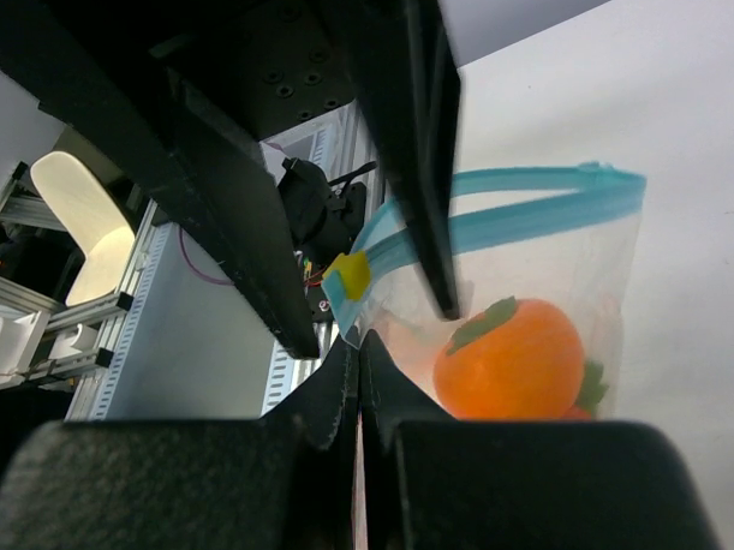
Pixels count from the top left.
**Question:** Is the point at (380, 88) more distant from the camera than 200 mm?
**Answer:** no

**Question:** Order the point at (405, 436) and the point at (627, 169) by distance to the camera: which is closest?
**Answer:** The point at (405, 436) is nearer.

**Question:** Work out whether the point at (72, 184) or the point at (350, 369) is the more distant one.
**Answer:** That would be the point at (72, 184).

